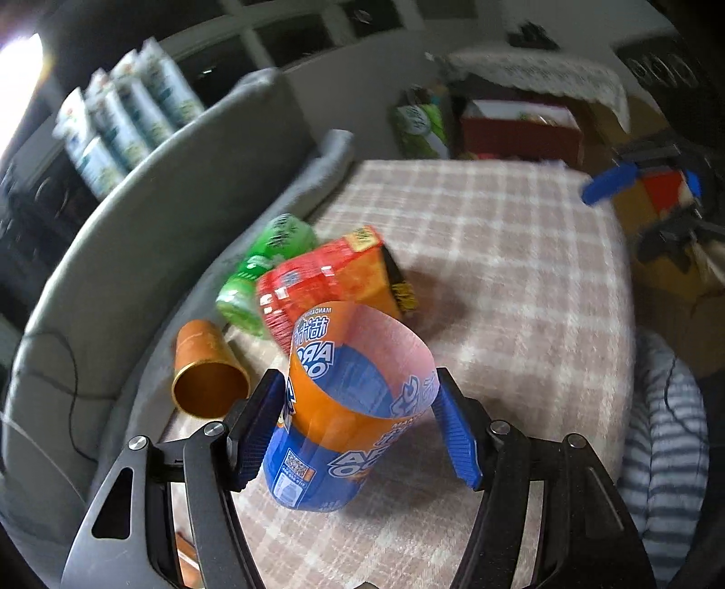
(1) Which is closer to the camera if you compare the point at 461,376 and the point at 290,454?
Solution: The point at 290,454
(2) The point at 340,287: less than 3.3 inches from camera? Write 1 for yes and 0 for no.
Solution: 0
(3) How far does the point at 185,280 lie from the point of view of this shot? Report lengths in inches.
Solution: About 11.7 inches
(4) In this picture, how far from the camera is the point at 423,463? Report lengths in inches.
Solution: About 6.3 inches
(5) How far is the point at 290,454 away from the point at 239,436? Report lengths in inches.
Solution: About 1.4 inches
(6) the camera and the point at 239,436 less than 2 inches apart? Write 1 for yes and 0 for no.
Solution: 0
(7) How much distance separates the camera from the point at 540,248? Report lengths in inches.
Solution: About 8.5 inches
